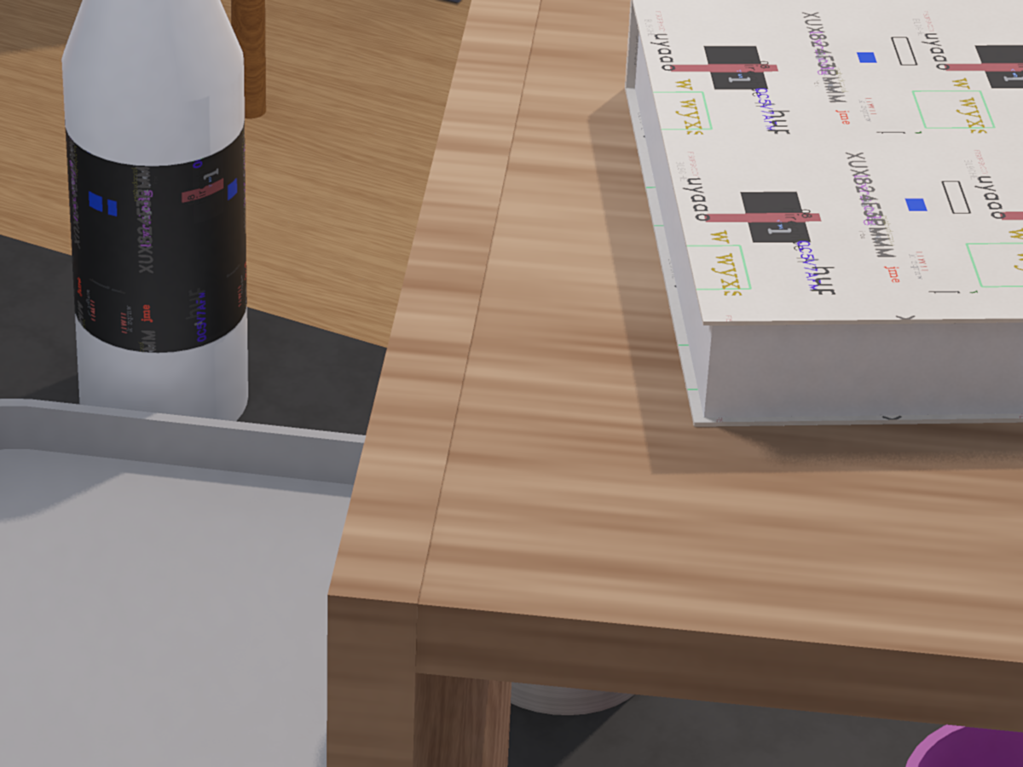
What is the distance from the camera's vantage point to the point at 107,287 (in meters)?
1.054

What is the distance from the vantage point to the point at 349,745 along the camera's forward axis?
22.34 inches

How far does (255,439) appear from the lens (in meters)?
1.064

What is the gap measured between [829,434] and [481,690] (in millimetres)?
177

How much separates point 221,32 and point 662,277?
16.29 inches

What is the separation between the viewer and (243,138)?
3.434 feet

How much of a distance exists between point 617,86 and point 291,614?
0.357m

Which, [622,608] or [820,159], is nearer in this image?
[622,608]

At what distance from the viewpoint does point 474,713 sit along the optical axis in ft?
2.385

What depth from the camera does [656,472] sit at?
0.581m

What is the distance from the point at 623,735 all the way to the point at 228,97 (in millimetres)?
247

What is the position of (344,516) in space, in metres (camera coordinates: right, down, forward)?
(-0.057, 0.045, 1.055)

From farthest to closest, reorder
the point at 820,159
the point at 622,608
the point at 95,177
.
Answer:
the point at 95,177 → the point at 820,159 → the point at 622,608

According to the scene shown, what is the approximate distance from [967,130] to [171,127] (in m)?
0.428

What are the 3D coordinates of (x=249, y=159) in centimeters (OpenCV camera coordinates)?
(-21.3, -18.2, 252.3)

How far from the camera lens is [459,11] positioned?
2.739 meters

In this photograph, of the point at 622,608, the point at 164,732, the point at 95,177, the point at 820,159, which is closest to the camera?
the point at 622,608

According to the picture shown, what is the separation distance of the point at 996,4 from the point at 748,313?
0.139m

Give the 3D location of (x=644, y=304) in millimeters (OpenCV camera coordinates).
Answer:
(27, -16, 627)

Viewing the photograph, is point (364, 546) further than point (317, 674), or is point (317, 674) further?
point (317, 674)

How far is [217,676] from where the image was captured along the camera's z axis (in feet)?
3.233

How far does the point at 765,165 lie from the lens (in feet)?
2.053
